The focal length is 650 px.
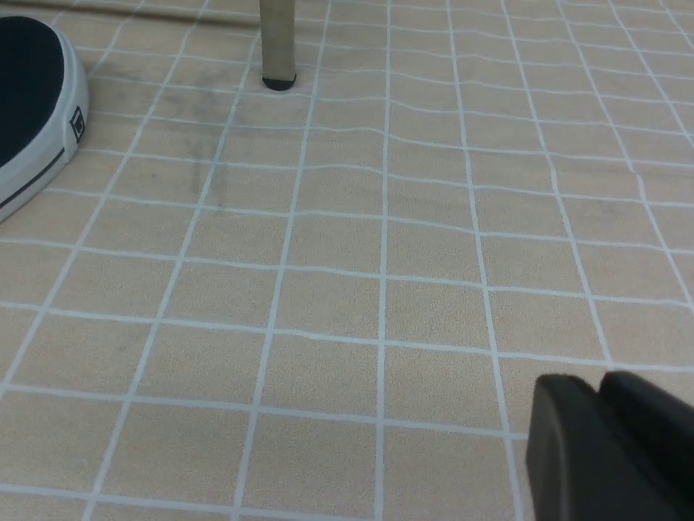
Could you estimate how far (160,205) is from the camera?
1.040 feet

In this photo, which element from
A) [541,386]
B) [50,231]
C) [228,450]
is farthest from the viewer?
[50,231]

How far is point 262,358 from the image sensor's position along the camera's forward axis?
0.255 meters

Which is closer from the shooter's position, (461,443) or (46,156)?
(461,443)

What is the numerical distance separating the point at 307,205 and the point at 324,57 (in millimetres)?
158

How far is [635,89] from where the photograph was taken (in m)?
0.434

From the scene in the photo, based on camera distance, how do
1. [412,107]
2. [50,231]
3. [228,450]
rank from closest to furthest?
1. [228,450]
2. [50,231]
3. [412,107]

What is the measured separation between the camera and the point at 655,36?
494 mm

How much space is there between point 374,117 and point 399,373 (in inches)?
7.31

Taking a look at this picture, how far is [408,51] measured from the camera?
1.486ft

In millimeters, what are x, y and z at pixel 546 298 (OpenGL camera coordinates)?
(87, -17, -291)

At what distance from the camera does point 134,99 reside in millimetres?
386

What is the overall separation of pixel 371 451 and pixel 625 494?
0.157 m

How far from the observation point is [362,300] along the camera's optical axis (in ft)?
0.923

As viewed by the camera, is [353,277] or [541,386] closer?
[541,386]

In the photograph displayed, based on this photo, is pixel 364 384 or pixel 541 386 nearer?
pixel 541 386

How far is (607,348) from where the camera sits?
0.896 feet

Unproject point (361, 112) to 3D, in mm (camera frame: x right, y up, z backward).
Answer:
(8, 88, -392)

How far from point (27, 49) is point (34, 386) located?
0.694 feet

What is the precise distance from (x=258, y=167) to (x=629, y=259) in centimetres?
18.7

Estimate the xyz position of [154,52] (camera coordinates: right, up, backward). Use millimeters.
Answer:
(-127, 137, -429)

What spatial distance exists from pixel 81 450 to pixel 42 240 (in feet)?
0.375

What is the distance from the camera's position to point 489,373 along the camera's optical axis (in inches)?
10.19
